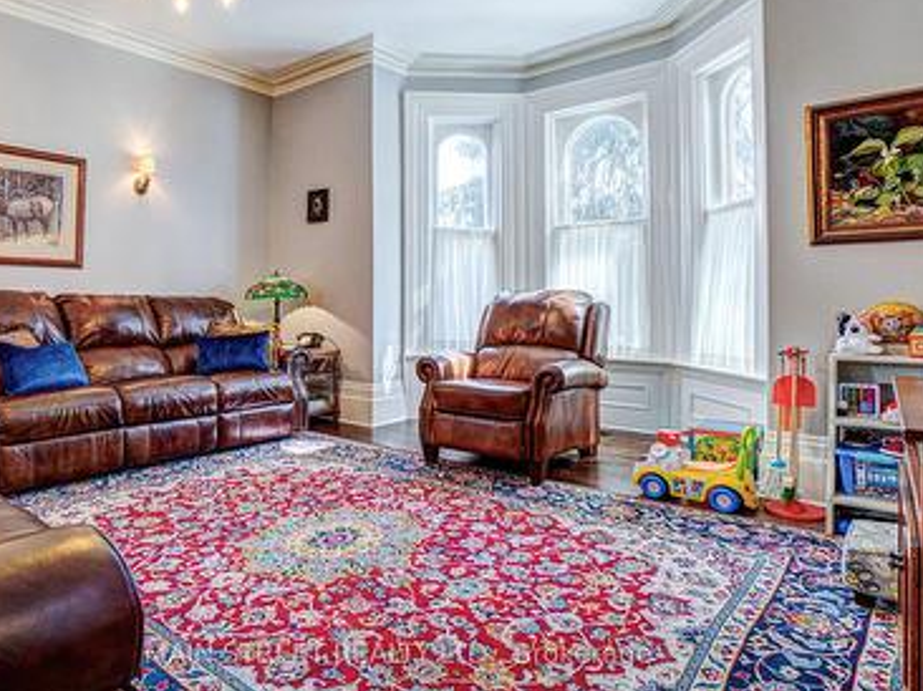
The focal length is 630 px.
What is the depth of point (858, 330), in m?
2.670
